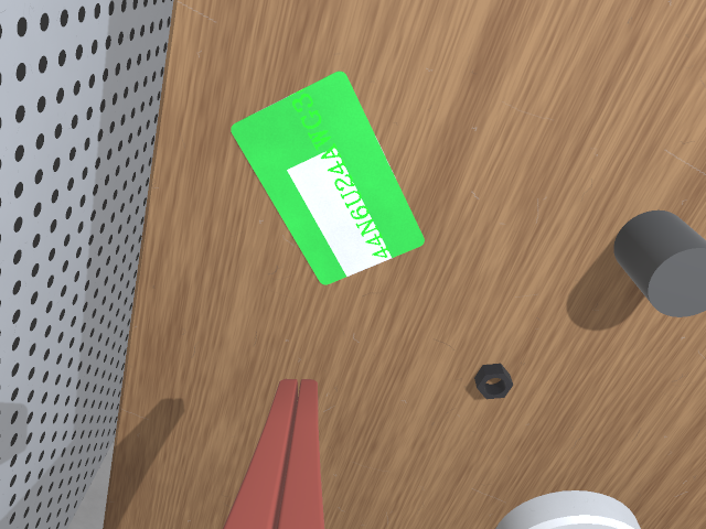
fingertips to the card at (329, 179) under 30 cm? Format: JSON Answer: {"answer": true}
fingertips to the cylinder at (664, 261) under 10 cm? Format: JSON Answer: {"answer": false}
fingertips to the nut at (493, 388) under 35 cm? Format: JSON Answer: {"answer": true}
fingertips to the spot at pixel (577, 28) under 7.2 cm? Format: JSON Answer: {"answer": false}
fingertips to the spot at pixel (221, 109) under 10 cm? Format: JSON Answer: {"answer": false}
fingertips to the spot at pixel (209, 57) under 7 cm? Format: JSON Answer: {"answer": false}
